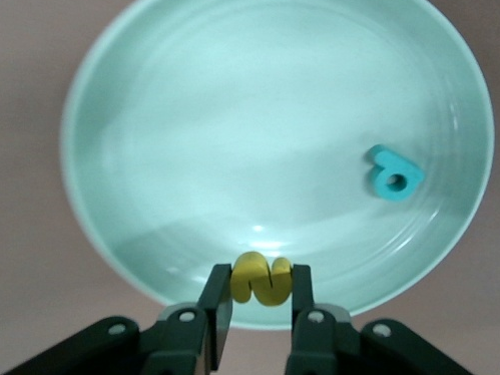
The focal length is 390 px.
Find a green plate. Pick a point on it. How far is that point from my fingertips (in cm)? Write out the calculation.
Where the fingertips would meet: at (263, 288), depth ≈ 16.4 cm
Green plate: at (165, 104), depth ≈ 18.3 cm
Ahead = object depth − fingertip depth = 18.3 − 16.4 = 1.9 cm
Right of the fingertips ≈ -4.8 cm
Down from the fingertips ≈ -8.0 cm
Total distance = √(ahead² + right² + down²) = √(1.9² + (-4.8)² + (-8.0)²) = 9.5 cm
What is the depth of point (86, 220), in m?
0.184
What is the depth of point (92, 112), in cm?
16.9
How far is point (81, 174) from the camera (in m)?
0.179
